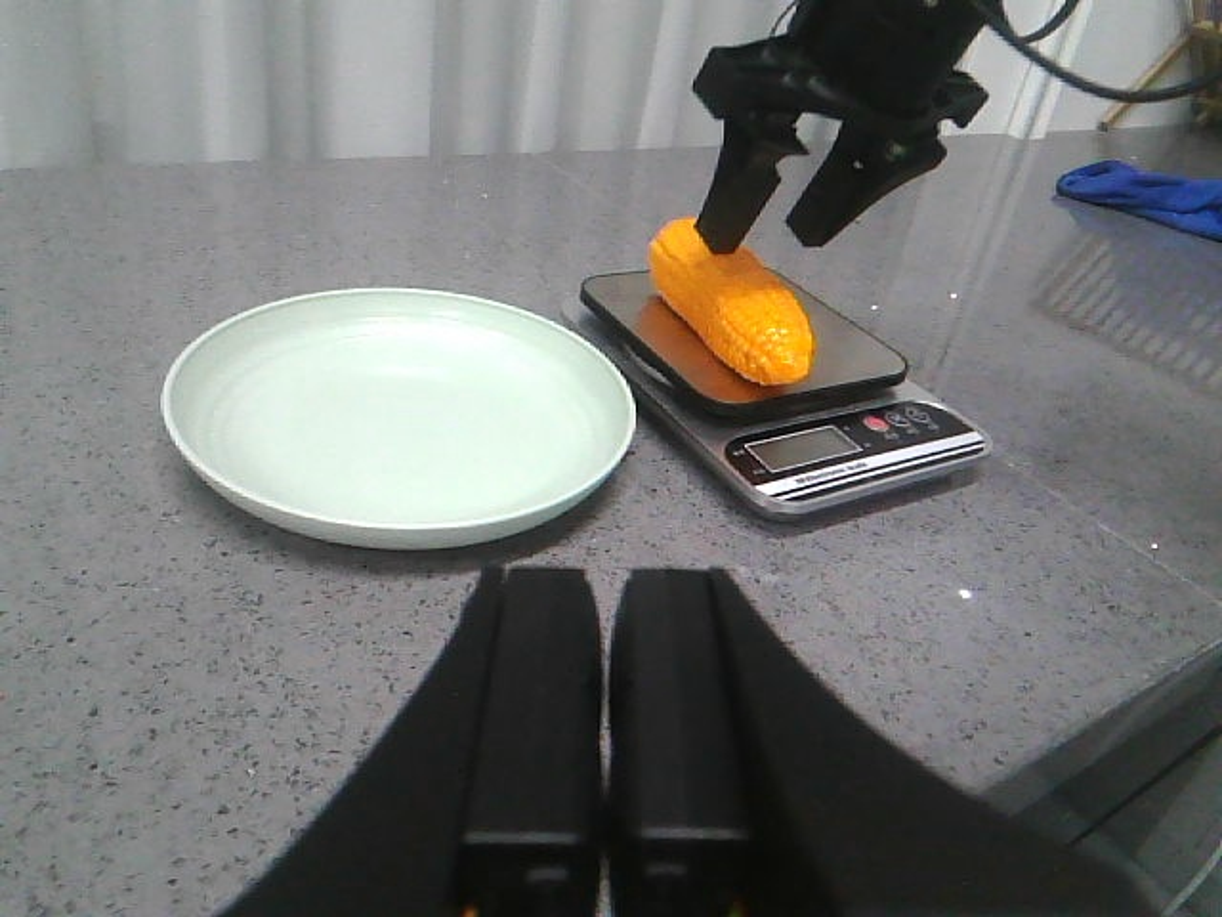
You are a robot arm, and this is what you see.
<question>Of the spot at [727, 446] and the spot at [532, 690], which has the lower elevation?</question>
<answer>spot at [727, 446]</answer>
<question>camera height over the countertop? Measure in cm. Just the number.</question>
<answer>23.8</answer>
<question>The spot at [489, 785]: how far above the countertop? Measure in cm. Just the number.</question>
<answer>17.1</answer>
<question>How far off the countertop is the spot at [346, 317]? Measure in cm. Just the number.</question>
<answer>2.0</answer>
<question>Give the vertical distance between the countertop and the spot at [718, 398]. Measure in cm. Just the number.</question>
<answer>3.4</answer>
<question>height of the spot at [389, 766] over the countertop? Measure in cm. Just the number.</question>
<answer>17.3</answer>
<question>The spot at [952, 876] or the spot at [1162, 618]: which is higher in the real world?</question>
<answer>spot at [952, 876]</answer>
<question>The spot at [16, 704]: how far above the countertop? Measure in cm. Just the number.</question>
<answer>0.0</answer>
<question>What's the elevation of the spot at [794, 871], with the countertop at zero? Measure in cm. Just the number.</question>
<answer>17.9</answer>
